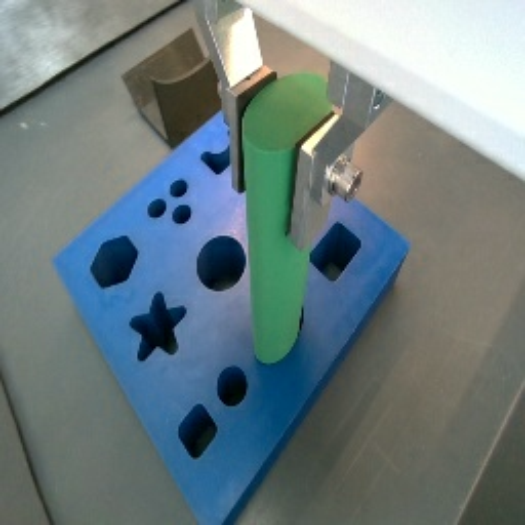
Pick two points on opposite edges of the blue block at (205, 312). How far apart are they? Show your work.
Physical size ≈ 23.6 cm
Opposite edges: (86, 231), (318, 389)
Size in pixels = √((318 - 86)² + (389 - 231)²) = 281 px
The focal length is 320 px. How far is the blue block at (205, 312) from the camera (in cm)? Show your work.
Distance from the camera = focal length × physical size / size in pixels = 320 × 23.6 / 281 = 26.9 cm
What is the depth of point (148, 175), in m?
0.330
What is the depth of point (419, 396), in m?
0.271
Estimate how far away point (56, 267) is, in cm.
28.8
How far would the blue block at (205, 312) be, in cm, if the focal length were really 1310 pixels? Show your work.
Distance from the camera = focal length × physical size / size in pixels = 1310 × 23.6 / 281 = 110.0 cm
